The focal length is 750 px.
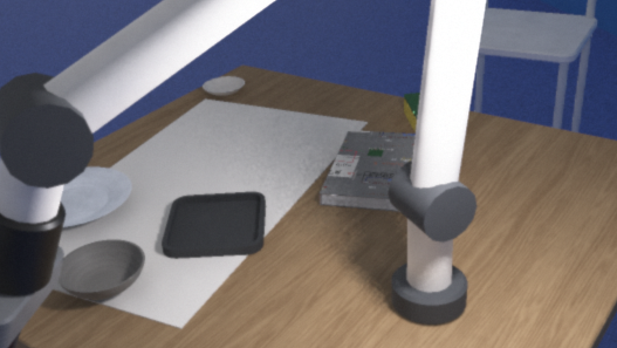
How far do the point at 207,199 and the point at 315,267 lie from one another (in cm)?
23.1

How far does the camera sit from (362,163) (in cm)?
115.4

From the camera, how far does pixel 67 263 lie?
3.120 ft

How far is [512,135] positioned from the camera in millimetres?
1255

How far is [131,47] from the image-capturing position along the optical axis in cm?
55.4

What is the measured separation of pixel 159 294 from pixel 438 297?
341 mm

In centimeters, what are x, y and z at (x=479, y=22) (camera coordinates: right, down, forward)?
(16.2, -14.3, 71.9)

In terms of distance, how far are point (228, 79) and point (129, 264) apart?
638 mm

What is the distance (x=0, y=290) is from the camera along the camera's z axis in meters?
0.590

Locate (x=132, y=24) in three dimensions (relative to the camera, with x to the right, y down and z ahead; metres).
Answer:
(-0.134, -0.114, 0.568)

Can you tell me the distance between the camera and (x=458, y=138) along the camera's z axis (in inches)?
30.18

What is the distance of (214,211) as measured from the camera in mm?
1087

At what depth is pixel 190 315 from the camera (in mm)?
888

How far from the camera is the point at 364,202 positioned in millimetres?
1073

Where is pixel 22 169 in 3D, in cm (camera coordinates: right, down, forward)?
(-20.6, -0.3, 53.1)

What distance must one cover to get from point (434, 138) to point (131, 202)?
1.791ft
